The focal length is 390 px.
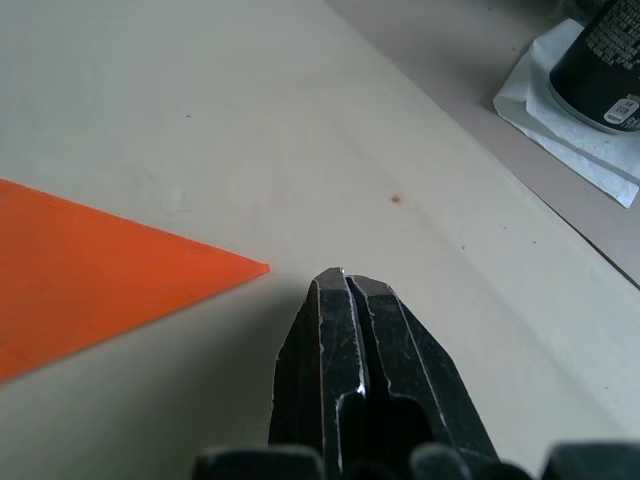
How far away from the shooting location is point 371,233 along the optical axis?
0.123 m

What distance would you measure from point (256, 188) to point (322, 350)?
0.073 m

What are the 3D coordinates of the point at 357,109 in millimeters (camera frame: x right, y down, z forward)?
(15, -51, 156)

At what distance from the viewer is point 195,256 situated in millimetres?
106

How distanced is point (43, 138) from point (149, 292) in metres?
0.062

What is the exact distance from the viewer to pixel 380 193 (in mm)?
133

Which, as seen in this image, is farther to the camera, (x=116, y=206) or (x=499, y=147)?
(x=499, y=147)

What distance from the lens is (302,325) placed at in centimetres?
7.2

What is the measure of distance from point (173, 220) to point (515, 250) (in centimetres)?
11.0

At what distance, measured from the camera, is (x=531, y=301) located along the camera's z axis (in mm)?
121

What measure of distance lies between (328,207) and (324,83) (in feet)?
0.211

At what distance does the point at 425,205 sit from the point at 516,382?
0.061m

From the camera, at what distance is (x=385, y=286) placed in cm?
8.4

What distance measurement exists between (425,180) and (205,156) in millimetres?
77

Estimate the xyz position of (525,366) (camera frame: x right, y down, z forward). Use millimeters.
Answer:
(56, 35, 105)

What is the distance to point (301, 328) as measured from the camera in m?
0.072

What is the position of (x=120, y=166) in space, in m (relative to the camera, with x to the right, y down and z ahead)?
(-0.060, -0.021, 0.117)

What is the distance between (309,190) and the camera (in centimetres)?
12.8

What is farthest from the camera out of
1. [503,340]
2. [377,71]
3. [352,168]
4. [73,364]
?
[377,71]

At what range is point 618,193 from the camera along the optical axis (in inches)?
6.18

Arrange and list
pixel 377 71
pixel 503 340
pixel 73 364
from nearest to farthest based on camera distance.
1. pixel 73 364
2. pixel 503 340
3. pixel 377 71

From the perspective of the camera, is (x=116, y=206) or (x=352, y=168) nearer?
(x=116, y=206)

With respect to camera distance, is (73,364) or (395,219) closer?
(73,364)
